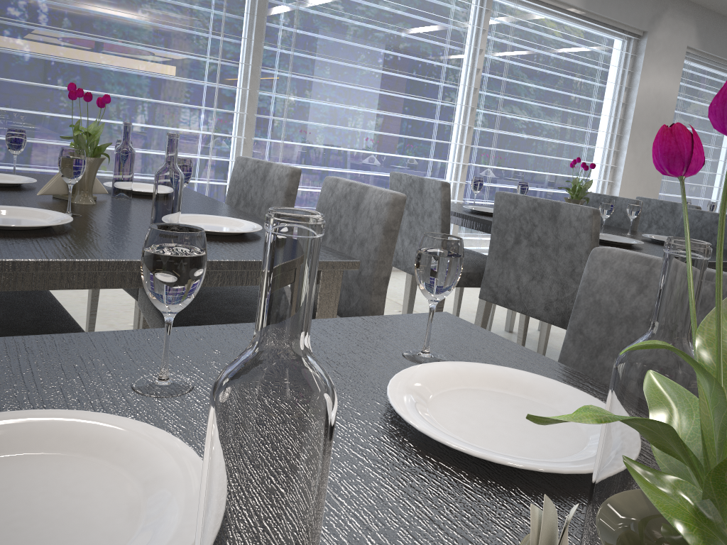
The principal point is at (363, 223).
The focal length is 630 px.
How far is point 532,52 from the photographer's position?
4975 millimetres

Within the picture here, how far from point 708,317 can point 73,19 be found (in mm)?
3527

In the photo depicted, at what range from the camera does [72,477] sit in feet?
1.27

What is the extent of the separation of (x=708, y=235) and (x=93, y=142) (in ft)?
7.70

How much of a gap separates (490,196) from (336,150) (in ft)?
4.89

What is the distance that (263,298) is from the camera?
0.24 m

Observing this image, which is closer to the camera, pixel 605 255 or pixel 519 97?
pixel 605 255

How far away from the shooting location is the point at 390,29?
166 inches

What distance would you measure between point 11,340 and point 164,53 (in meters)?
3.13

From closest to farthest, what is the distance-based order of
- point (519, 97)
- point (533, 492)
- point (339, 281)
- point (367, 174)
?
point (533, 492) → point (339, 281) → point (367, 174) → point (519, 97)

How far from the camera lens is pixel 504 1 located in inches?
186

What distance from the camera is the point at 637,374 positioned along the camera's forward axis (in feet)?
1.11

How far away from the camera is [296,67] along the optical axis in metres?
3.89

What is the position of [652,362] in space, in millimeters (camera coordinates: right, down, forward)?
(155, 75, 338)

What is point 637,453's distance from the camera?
0.34m

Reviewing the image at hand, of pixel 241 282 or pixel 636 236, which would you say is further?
pixel 636 236

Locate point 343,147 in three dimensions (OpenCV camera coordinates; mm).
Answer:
(-135, -506, 4182)

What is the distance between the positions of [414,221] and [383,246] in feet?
3.30

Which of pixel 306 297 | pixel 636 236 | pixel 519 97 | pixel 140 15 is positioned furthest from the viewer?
pixel 519 97

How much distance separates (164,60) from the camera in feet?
11.3

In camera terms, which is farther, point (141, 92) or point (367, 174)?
point (367, 174)

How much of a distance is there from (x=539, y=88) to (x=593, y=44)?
0.72 meters

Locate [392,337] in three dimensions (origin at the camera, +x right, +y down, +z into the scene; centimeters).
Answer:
(3, 14, 76)
